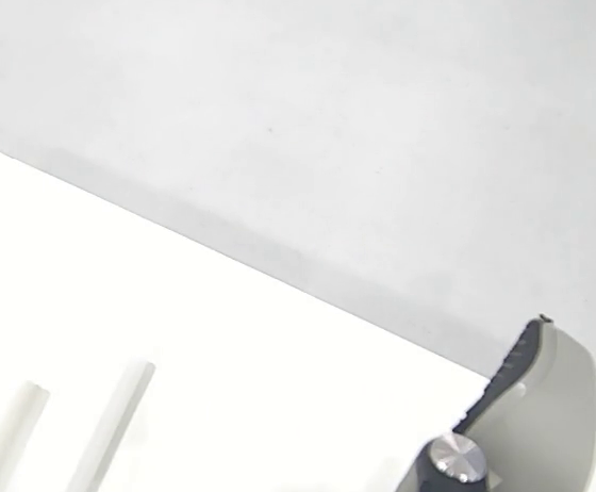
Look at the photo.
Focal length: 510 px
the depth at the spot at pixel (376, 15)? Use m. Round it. roughly 1.27 meters
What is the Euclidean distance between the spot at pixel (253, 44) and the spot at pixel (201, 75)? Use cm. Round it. roughly 14 centimeters
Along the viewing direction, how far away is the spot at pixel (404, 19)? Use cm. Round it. roughly 127 centimeters
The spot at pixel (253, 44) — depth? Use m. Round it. roughly 1.22 meters
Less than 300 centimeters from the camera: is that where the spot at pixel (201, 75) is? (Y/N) Y
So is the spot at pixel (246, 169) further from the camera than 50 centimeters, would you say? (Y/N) Y
